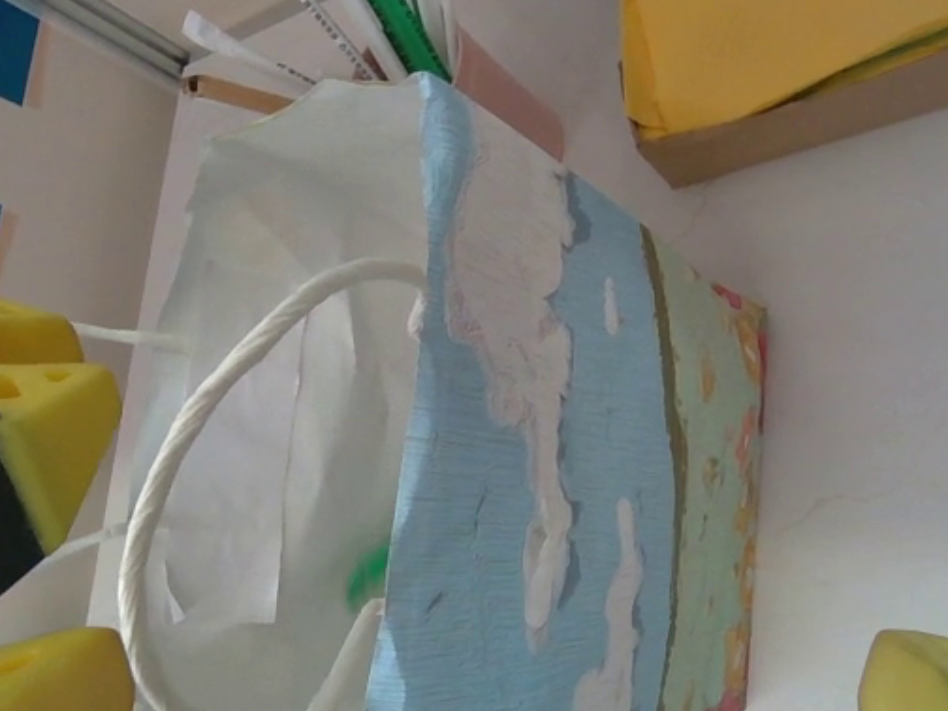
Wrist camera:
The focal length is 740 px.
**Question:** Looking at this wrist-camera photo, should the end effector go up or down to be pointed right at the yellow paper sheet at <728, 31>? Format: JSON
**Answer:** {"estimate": "up"}

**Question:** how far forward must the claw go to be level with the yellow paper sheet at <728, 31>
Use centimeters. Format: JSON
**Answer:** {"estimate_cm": 36.1}

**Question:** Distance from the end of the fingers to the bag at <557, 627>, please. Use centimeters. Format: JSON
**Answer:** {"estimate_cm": 12.2}

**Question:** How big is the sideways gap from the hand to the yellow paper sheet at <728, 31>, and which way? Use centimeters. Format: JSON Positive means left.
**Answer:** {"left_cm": -12.2}

